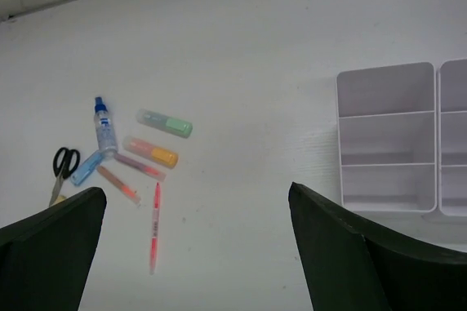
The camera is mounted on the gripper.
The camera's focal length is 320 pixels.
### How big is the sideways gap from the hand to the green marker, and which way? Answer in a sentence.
The lateral shift required before the jaws line up with the green marker is 7.4 centimeters left.

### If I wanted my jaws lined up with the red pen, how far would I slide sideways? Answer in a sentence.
The TCP must translate sideways to align with the red pen, by 7.7 centimeters left.

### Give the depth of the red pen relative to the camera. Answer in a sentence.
The range from the camera to the red pen is 54.7 centimeters.

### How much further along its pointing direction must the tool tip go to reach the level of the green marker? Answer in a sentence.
The axial distance from the jaws to the green marker is 32.6 centimeters.

